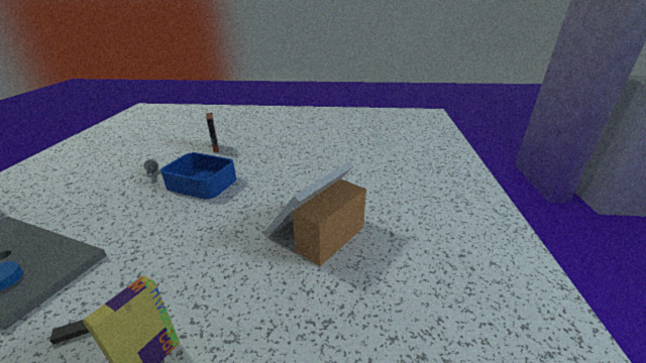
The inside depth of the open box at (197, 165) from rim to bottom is 2.4 cm.
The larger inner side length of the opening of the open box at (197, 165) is 7.5 cm.
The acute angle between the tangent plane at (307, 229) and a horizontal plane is 90°.
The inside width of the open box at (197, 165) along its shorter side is 5.7 cm.
